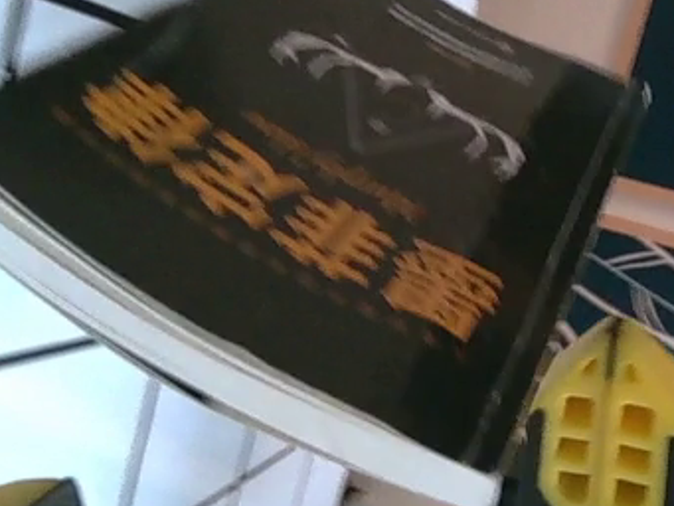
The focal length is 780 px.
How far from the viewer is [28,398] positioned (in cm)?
24.0

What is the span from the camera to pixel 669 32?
1.874 feet

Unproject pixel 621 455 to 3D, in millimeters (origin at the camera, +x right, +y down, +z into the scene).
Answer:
(90, 64, 241)

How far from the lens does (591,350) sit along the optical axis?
9.70 inches

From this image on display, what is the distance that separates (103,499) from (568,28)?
482 millimetres

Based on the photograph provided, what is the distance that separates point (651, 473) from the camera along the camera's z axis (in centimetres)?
23.6

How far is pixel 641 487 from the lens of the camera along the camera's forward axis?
0.240 metres

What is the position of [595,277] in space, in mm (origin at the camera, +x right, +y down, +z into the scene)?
(204, 19, 601)

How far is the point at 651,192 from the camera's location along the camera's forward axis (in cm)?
58.3

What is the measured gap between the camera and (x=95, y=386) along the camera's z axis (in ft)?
0.883

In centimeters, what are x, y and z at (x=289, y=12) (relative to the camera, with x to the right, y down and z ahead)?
(-1.5, -8.0, 26.0)

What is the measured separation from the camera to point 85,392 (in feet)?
0.868

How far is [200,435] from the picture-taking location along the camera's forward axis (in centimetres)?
35.3
